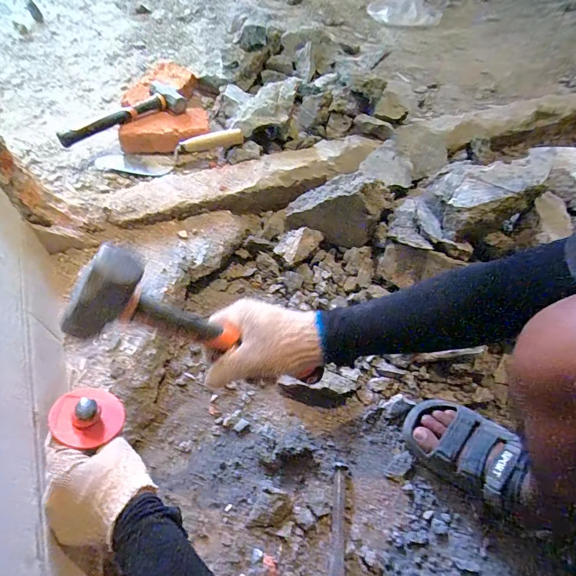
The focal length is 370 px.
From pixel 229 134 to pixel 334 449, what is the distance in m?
0.681

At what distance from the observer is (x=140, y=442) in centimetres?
58.4

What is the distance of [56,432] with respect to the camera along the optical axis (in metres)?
0.412

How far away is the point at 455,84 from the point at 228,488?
1.235 metres

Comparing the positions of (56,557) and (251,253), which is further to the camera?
(251,253)

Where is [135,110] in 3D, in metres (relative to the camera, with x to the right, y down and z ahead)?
(-0.346, -0.403, 0.843)

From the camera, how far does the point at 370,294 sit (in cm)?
70.0

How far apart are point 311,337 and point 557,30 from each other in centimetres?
163.7

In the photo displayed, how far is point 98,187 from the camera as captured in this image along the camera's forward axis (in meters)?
0.799

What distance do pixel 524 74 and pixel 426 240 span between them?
3.170 ft

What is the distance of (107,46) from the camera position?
45.22 inches

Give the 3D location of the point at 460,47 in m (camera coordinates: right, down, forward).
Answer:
(0.582, -0.813, 1.253)

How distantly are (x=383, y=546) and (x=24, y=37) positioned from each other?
1575 millimetres

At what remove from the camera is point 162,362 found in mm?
632

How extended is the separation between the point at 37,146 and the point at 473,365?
1.025m

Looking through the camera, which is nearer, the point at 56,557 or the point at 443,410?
the point at 56,557

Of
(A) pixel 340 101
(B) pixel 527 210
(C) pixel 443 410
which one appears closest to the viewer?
(C) pixel 443 410

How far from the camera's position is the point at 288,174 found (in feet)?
2.694

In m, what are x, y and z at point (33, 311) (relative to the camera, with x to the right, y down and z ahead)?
(-0.362, 0.033, 0.526)

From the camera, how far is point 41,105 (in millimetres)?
939

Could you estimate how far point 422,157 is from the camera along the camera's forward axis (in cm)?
84.6

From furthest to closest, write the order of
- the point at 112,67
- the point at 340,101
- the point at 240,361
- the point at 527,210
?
the point at 112,67 → the point at 340,101 → the point at 527,210 → the point at 240,361

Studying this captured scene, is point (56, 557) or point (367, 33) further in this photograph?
point (367, 33)
